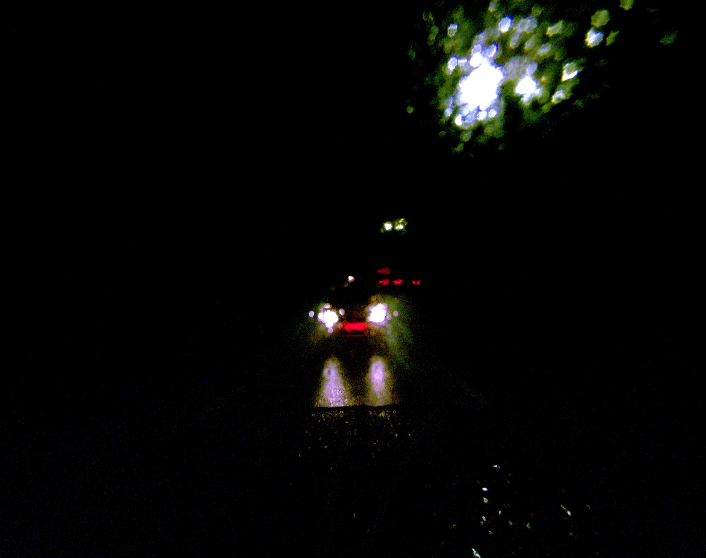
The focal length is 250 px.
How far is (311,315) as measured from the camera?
1221 cm

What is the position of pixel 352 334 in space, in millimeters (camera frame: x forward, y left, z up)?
(5835, 56, -1230)

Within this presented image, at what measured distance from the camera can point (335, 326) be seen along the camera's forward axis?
612cm

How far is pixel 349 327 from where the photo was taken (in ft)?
19.1

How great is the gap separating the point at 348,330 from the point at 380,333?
0.81 metres

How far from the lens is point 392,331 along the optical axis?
7.92 m

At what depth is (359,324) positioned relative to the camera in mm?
5890

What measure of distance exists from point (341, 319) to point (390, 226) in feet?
120

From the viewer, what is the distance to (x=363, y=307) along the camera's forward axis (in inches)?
234

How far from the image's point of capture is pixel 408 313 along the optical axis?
37.6 feet

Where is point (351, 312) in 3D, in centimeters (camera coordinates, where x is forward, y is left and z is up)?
(600, 6, -75)

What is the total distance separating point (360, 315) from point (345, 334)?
610 mm

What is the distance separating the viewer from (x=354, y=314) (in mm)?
5932

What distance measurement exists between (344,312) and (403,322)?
3703 millimetres

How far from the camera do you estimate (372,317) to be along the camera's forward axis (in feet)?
20.3

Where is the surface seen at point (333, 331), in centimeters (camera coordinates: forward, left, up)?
(590, 50, -119)
